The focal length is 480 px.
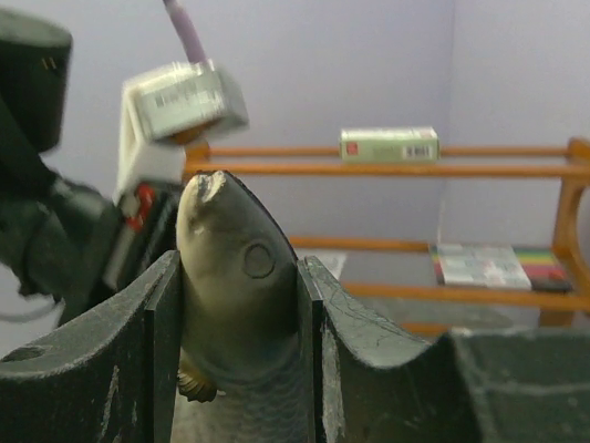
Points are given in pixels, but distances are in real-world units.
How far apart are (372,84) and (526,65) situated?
21.6cm

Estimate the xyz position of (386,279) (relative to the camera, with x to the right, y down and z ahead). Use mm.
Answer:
(112, 71, 604)

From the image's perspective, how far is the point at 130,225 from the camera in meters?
0.206

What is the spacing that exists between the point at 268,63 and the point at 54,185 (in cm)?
50.6

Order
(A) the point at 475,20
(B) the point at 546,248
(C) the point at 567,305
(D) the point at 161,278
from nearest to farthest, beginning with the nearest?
(D) the point at 161,278 → (C) the point at 567,305 → (B) the point at 546,248 → (A) the point at 475,20

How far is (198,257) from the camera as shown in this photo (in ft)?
0.419

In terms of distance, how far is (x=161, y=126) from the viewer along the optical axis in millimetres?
201

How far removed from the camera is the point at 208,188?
0.124m

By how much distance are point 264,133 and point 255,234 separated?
60.7cm

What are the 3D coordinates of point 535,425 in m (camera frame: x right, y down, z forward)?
(0.015, 0.013, 0.032)

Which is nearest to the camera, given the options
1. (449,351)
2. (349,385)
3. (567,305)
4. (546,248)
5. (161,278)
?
(449,351)

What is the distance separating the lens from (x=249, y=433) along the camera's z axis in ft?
0.457

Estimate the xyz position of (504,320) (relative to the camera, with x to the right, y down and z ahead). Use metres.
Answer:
(0.327, 0.155, 0.784)

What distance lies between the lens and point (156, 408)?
10.5 cm

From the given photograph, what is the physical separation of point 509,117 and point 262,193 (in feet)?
1.253

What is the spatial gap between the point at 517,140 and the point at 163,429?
717mm

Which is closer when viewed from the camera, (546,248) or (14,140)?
(14,140)

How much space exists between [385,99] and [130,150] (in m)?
0.640

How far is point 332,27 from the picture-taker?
2.328ft

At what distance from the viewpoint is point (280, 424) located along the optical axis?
140mm

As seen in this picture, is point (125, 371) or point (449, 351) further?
point (125, 371)

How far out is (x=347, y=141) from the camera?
22.55 inches
